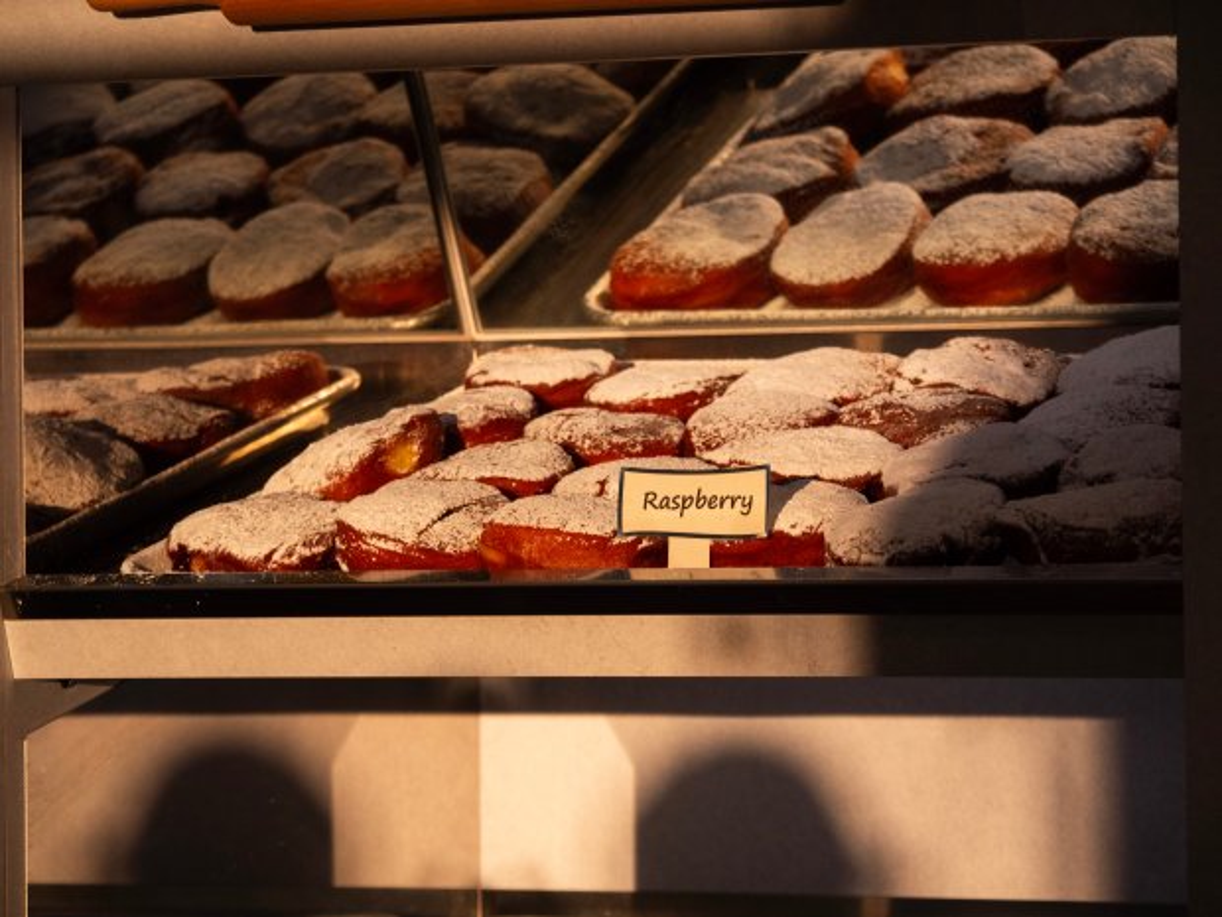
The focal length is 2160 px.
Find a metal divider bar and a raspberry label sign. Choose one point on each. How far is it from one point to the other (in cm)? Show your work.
Metal divider bar: at (442, 204), depth ≈ 138.4 cm
Raspberry label sign: at (694, 507), depth ≈ 100.5 cm
Offset across the image ≈ 23.7 cm
Depth offset = 138.4 - 100.5 = 37.9 cm
Total distance = √(offset across the image² + depth offset²) = √(23.7² + 37.9²) = 44.7 cm
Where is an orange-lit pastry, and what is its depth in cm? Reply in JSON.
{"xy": [813, 454], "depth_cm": 109.9}
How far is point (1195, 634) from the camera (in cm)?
91.4
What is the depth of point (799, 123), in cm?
136.4
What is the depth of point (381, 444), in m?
1.151
